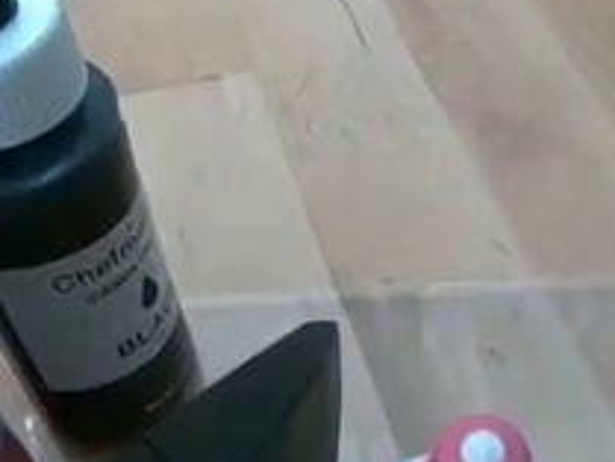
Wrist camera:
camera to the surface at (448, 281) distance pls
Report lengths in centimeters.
21.1
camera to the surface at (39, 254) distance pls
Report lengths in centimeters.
13.5
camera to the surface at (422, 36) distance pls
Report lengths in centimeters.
28.7
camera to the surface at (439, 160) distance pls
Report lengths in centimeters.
24.6
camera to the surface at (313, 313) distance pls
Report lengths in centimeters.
20.9
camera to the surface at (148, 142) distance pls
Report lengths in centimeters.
26.6
